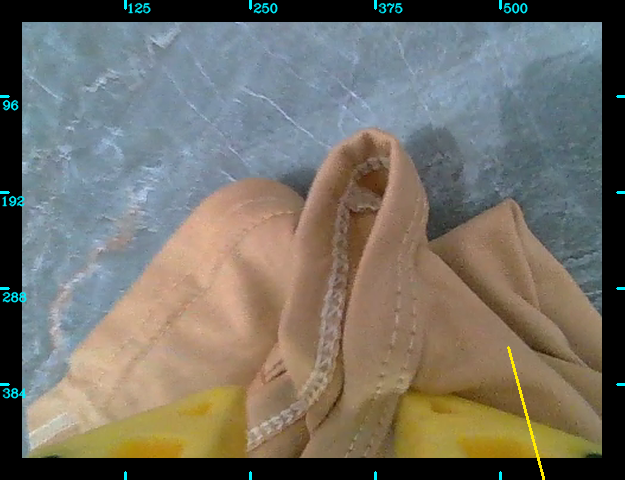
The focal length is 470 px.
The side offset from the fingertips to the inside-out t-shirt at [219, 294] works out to 0.024 metres left.
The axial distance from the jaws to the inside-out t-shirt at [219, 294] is 0.025 metres.
